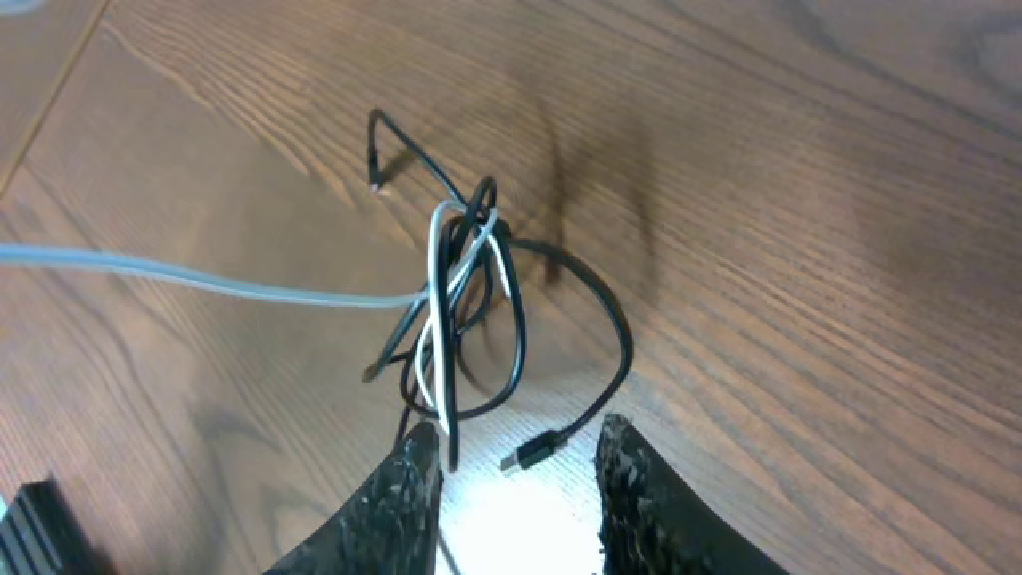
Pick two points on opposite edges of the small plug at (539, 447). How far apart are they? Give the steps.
Physical size ≈ 4.2 cm
Opposite edges: (501, 469), (560, 436)
Size in the image = √((560 − 501)² + (469 − 436)²) = 68 px
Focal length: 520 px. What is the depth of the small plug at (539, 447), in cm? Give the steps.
Depth = focal length × physical size ÷ size in the image = 520 × 4.2 ÷ 68 = 32.1 cm
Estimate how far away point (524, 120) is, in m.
0.35
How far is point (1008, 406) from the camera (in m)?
0.23
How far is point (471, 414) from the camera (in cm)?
32.7
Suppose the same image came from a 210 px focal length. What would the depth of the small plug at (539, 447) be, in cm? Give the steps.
Depth = focal length × physical size ÷ size in the image = 210 × 4.2 ÷ 68 = 13.0 cm
